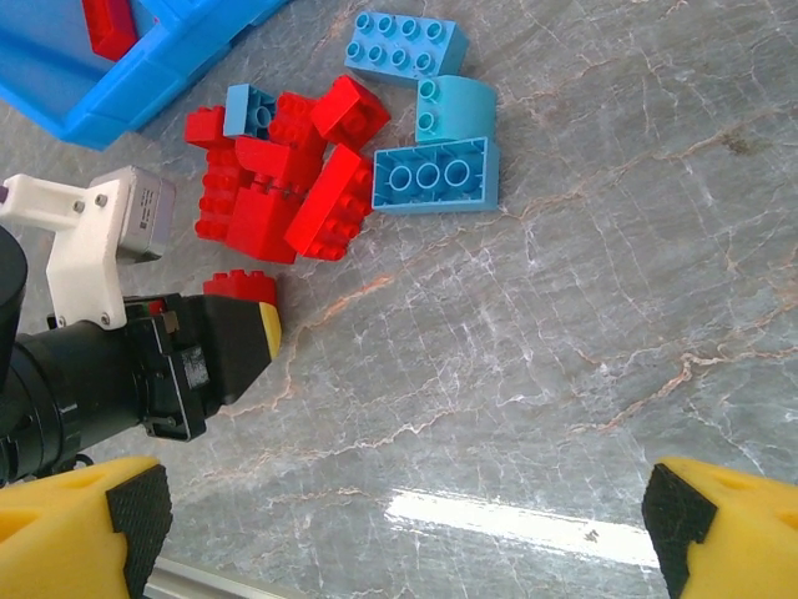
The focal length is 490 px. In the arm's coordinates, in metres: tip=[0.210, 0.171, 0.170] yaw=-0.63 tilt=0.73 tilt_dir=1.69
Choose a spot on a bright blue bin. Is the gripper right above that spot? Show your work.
Bright blue bin: at (87, 99)
Spot straight below the gripper: (580, 387)
Error right in the picture ≈ -0.322 m
Error up in the picture ≈ 0.190 m
Picture right, in the arm's axes = (cos(yaw), sin(yaw)) = (cos(-0.63), sin(-0.63)) = (0.808, -0.589)
Picture up, in the arm's axes = (-sin(yaw), cos(yaw)) = (0.589, 0.808)
Move = error right × picture right + error up × picture up = -0.322 × (0.808, -0.589) + 0.190 × (0.589, 0.808) = (-0.148, 0.343) m
New position = tip + move = (0.210, 0.171) + (-0.148, 0.343) = (0.062, 0.514) m
Length of the move = √((-0.148)² + 0.343²) = 0.374 m
Lined up (within 0.02 m)? 0.374 ≥ 0.02, so no
